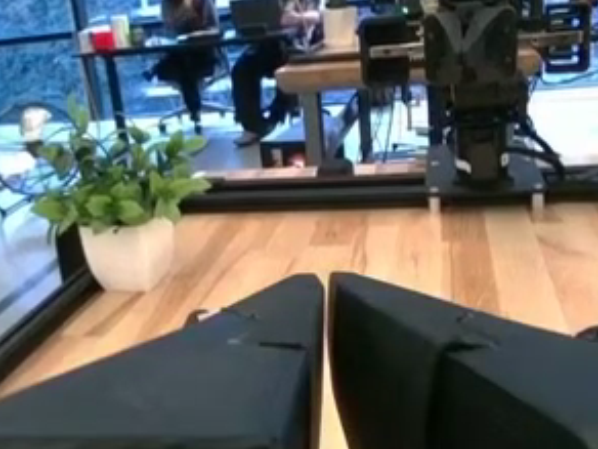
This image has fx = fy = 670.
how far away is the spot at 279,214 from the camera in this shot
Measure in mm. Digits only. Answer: 789
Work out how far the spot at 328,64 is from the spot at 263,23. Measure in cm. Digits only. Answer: 236.3
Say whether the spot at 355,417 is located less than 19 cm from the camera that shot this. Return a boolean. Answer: True
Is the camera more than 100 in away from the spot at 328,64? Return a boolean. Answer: False
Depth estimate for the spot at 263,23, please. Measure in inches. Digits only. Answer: 169.0
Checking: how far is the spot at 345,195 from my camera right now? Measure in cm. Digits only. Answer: 78.0
